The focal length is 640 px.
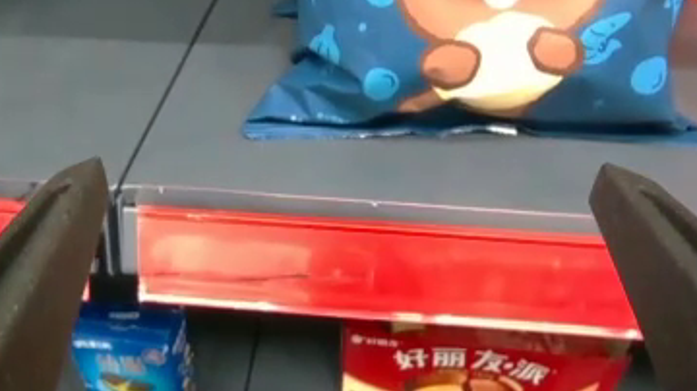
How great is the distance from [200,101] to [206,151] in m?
0.045

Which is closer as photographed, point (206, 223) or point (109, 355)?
point (206, 223)

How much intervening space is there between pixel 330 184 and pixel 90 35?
204mm

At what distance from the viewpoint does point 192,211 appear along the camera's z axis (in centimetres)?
25.8

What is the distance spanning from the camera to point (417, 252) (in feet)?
0.846

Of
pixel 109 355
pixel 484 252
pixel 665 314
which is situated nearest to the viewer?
pixel 665 314

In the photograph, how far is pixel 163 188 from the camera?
262 millimetres

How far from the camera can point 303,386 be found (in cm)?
68.7

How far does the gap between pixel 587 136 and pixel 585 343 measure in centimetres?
35.2

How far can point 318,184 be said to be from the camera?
269 millimetres

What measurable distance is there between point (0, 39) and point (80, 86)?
0.086 meters

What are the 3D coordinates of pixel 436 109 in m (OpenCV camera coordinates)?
(0.039, -0.038, 0.285)

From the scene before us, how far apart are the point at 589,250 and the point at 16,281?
220 millimetres

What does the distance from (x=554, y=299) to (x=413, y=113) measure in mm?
101

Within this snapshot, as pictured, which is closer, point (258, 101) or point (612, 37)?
point (612, 37)

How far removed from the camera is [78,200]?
0.344 feet

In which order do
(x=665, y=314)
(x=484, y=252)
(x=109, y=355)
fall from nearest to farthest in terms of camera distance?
(x=665, y=314) < (x=484, y=252) < (x=109, y=355)

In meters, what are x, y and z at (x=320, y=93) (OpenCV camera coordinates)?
(-0.013, -0.046, 0.286)

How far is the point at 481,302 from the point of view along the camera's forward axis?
263 millimetres

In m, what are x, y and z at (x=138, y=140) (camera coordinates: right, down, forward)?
(-0.098, -0.026, 0.290)

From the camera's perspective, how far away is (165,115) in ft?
1.006

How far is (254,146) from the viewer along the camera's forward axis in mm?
289

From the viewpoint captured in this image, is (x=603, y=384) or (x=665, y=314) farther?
(x=603, y=384)
